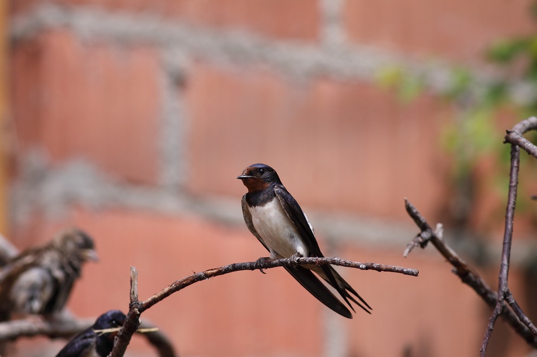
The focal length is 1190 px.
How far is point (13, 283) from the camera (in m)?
1.502
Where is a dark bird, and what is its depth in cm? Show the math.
Pixel: (291, 236)
Edge pixels: (243, 171), (350, 318)
Size in pixels = √((350 - 243)² + (318 - 171)²) = 182 px
True size ≈ 17.6 cm
Distance = focal length × true size / size in pixels = 1190 × 17.6 / 182 = 115.1 cm
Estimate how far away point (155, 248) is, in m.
1.695
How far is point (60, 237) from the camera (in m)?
1.628
